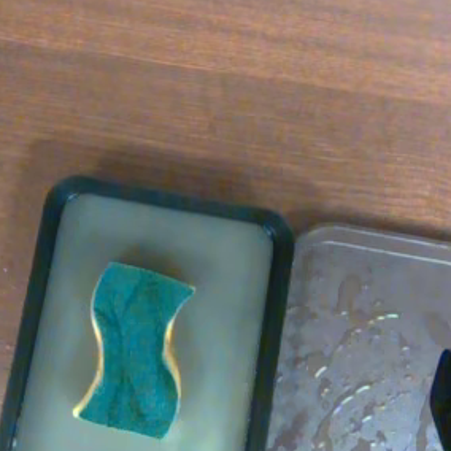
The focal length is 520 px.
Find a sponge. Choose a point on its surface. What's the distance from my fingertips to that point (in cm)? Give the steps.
Where the fingertips would meet: pixel (177, 382), depth ≈ 9.5 cm
Sponge: pixel (129, 402), depth ≈ 37.0 cm
Ahead = object depth - fingertip depth = 37.0 - 9.5 = 27.5 cm
Right of the fingertips ≈ -3.7 cm
Down from the fingertips ≈ 11.2 cm
Total distance = √(ahead² + right² + down²) = √(27.5² + (-3.7)² + 11.2²) = 29.9 cm
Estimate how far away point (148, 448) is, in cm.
39.0
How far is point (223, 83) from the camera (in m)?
0.459
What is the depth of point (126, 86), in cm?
45.1
